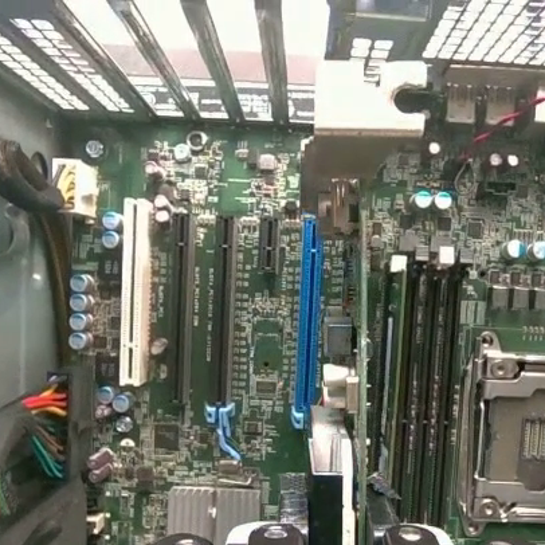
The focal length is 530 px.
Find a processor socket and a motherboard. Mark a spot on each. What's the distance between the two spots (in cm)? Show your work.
Processor socket: at (534, 459), depth ~ 26.1 cm
Motherboard: at (517, 282), depth ~ 25.6 cm
Difference across the image ~ 8.8 cm
Depth difference = 26.1 - 25.6 = 0.5 cm
Distance = sqrt(difference across the image**2 + depth difference**2) = sqrt(8.8**2 + 0.5**2) = 8.8 cm
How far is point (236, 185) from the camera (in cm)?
25.2
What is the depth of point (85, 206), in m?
0.238
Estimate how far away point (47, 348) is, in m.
0.247
